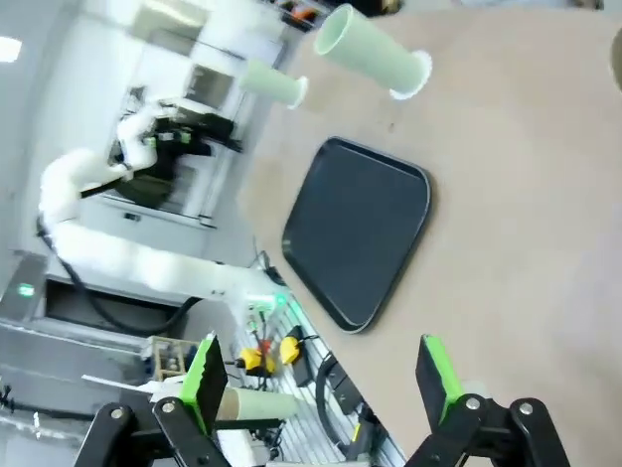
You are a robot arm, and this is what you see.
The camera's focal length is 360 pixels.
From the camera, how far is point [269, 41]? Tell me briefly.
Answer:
Point [269, 41] lies at roughly 381.3 cm from the camera.
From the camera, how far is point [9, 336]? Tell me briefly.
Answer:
Point [9, 336] lies at roughly 249.1 cm from the camera.
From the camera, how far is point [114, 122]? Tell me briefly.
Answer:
Point [114, 122] lies at roughly 353.3 cm from the camera.
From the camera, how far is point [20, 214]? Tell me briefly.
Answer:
Point [20, 214] lies at roughly 340.6 cm from the camera.
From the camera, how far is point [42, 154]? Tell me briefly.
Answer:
Point [42, 154] lies at roughly 330.6 cm from the camera.
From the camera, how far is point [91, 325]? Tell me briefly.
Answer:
Point [91, 325] lies at roughly 453.2 cm from the camera.
